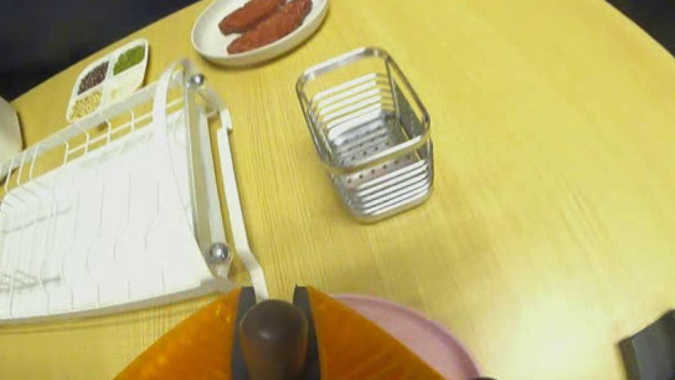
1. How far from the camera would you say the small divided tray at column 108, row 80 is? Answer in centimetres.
Estimated at 51.9 cm.
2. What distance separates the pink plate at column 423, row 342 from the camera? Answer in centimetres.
Roughly 24.8 cm from the viewpoint.
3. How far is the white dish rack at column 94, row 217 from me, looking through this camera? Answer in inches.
I'd say 15.8 in.
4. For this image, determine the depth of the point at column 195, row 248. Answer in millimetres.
Maybe 229 mm.
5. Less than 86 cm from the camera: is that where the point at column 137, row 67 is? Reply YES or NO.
YES
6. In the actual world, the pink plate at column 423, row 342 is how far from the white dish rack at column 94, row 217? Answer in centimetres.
The distance is about 36.9 cm.
